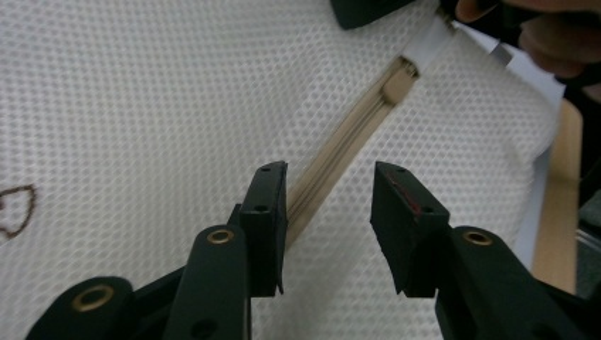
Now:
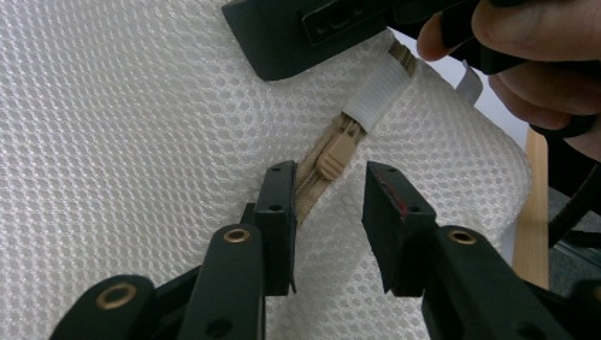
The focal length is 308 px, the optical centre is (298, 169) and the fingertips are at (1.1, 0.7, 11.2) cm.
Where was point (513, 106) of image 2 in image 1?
[539, 58]
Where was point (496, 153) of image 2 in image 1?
[527, 99]
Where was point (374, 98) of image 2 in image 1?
[426, 48]
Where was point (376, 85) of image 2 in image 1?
[427, 37]
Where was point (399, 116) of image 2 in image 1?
[445, 66]
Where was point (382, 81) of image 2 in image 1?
[431, 34]
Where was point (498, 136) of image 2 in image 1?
[529, 84]
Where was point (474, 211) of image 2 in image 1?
[509, 138]
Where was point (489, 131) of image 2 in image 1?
[521, 79]
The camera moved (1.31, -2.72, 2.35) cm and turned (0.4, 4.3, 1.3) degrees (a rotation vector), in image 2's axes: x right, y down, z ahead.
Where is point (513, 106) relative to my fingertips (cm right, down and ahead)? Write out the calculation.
In image 1: (539, 58)
Lens distortion: small
With the camera's turn undone = (539, 58) rotated by (-0.4, -4.3, -1.3) degrees = (501, 61)
Disparity in y = 61 - 106 = -45 px
Pixels from centre = 61 - 169 = -108 px
Depth = (focal length * move down - pixels from centre * move ahead) / disparity = (308 * (-2.72) - (-108) * 2.35) / (-45) = (-837.76 - (-253.8)) / (-45) = -583.96 / (-45) = 13.0 cm
Right of the camera = (x - centre x) * depth / focal length = (513 - 298) * 13.0 / 308 = 9.1 cm
Down from the camera = (y - centre y) * depth / focal length = (106 - 169) * 13.0 / 308 = -2.7 cm
Offset = (right, down, depth) - fingertips = (9.1, -2.7, 13.0) - (1.1, 0.7, 11.2) = (8.0, -3.4, 1.8) cm
Is that point where the fingertips would close? no
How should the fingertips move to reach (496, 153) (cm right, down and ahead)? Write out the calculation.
In image 1: (527, 99)
Lens distortion: small
With the camera's turn undone = (527, 99) rotated by (-0.4, -4.3, -1.3) degrees = (491, 100)
Disparity in y = 100 - 153 = -53 px
Pixels from centre = 100 - 169 = -69 px
Depth = (focal length * move down - pixels from centre * move ahead) / disparity = (308 * (-2.72) - (-69) * 2.35) / (-53) = (-837.76 - (-162.15)) / (-53) = -675.61 / (-53) = 12.7 cm
Right of the camera = (x - centre x) * depth / focal length = (496 - 298) * 12.7 / 308 = 8.2 cm
Down from the camera = (y - centre y) * depth / focal length = (153 - 169) * 12.7 / 308 = -0.7 cm
Offset = (right, down, depth) - fingertips = (8.2, -0.7, 12.7) - (1.1, 0.7, 11.2) = (7.1, -1.4, 1.5) cm
Is that point where the fingertips would close? no
